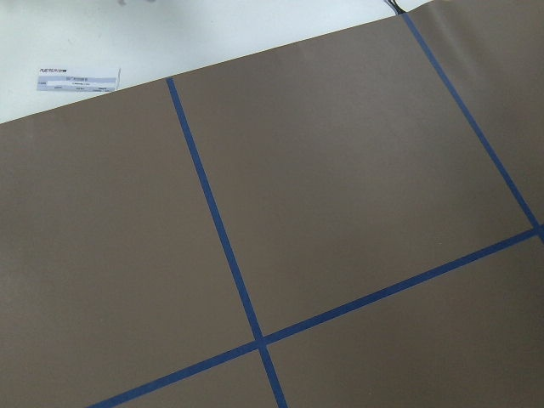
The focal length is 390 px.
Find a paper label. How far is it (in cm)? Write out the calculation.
Pixel: (65, 78)
Opposite edges: (38, 78), (118, 80)
Apparent size = √((118 − 38)² + (80 − 78)²) = 80 px
Real size ≈ 14.0 cm
Depth = focal length × real size ÷ apparent size = 390 × 14.0 ÷ 80 = 68.2 cm
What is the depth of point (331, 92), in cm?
59.6
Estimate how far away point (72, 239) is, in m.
0.50
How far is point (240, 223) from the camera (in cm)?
52.0
